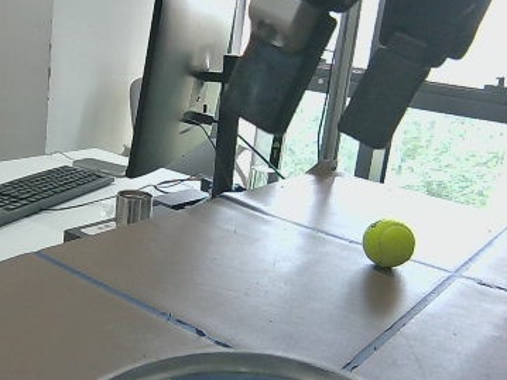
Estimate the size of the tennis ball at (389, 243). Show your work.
Physical size ≈ 6.5 cm
Edge pixels: (363, 243), (414, 243)
Size in the image = 414 - 363 = 51 px
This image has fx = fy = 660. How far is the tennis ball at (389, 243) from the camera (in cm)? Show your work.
Distance = focal length · physical size / size in the image = 660 · 6.5 / 51 = 84.1 cm
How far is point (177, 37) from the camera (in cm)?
109.7
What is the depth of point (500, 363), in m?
0.660
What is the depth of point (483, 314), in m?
0.776
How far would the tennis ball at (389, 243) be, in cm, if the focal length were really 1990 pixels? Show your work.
Distance = focal length · physical size / size in the image = 1990 · 6.5 / 51 = 253.6 cm
